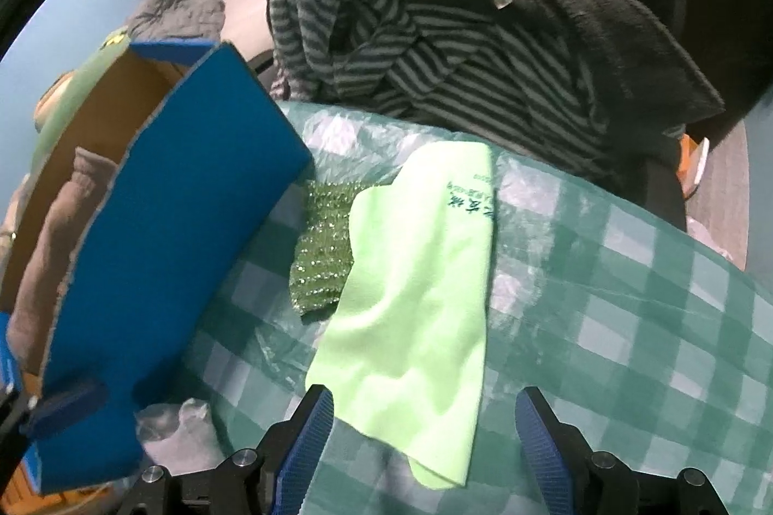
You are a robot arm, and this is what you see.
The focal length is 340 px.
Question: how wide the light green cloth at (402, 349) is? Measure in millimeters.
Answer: The true width of the light green cloth at (402, 349) is 75 mm.

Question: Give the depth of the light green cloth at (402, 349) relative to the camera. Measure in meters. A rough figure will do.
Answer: The light green cloth at (402, 349) is at a depth of 0.17 m.

